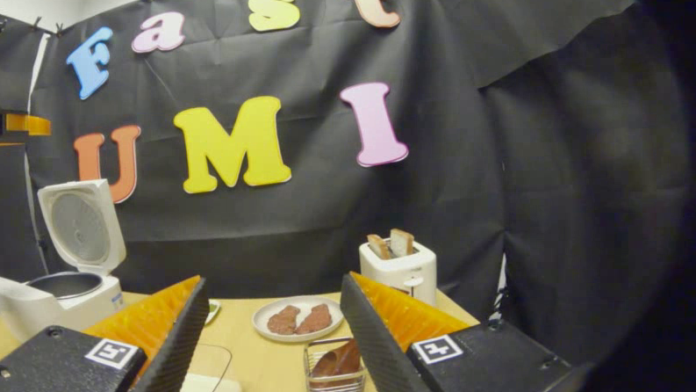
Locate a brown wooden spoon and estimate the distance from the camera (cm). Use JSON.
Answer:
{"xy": [344, 359], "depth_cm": 32.4}

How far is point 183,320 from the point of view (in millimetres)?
90

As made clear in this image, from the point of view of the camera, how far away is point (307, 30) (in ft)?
2.782

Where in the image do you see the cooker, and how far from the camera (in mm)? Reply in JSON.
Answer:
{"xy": [48, 300], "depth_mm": 218}

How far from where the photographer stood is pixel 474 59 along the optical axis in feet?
2.860

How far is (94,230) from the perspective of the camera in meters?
0.412

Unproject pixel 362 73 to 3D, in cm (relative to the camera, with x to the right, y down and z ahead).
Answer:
(7.0, -46.0, 87.5)

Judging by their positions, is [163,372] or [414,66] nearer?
[163,372]

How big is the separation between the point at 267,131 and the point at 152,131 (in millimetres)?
388

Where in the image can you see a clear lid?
(205, 370)

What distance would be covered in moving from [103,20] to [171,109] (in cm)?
67.1

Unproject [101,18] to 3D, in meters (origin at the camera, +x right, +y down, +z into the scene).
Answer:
(-0.981, -0.870, 0.606)

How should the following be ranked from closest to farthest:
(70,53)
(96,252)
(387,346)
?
(387,346)
(96,252)
(70,53)

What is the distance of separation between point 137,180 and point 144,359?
89.3 cm

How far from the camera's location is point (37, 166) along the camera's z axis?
53.2cm

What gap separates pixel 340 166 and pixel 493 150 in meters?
0.568

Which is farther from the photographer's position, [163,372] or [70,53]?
[70,53]

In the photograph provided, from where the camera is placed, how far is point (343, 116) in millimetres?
859

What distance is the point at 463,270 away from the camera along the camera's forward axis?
0.932 metres

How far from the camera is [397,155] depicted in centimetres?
87.9
